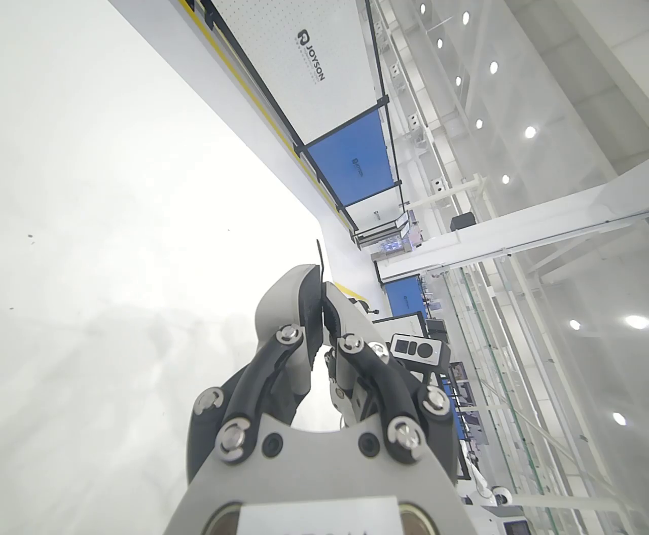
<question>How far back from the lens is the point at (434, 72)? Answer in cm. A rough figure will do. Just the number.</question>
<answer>495</answer>
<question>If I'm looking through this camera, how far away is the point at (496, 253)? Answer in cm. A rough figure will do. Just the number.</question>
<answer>360</answer>
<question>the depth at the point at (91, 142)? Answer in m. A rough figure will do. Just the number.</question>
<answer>0.20</answer>
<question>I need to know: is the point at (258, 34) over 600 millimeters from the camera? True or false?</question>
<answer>true</answer>
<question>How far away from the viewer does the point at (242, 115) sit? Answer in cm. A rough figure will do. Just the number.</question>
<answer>166</answer>
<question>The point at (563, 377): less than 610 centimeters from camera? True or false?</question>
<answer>true</answer>
